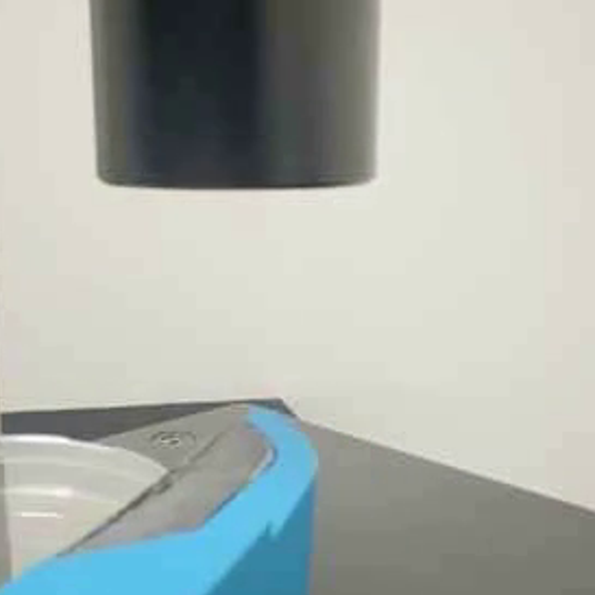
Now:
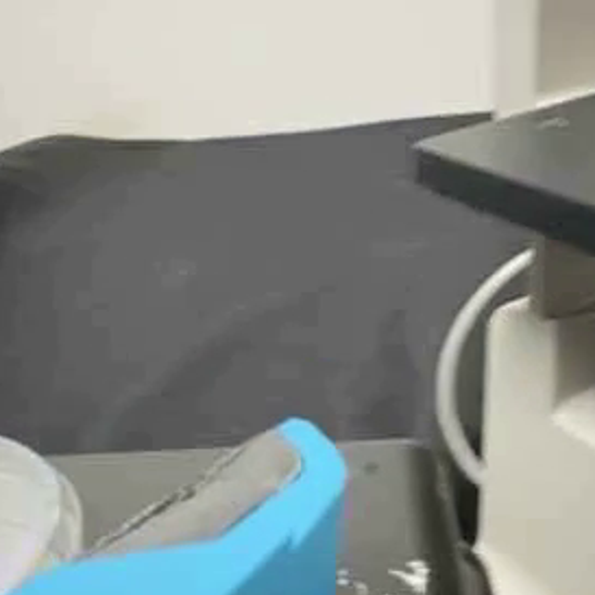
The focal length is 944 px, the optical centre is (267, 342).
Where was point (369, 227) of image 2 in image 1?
out of view
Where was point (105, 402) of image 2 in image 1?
out of view
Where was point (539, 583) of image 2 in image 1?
out of view
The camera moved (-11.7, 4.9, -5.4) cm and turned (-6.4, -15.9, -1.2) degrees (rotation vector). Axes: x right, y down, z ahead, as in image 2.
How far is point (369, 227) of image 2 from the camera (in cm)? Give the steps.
Same point in image 1: out of view, so can't triangulate
Depth by eye ≈ 69.7 cm
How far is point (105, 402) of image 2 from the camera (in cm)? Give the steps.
Same point in image 1: out of view, so can't triangulate
Depth by eye ≈ 50.7 cm
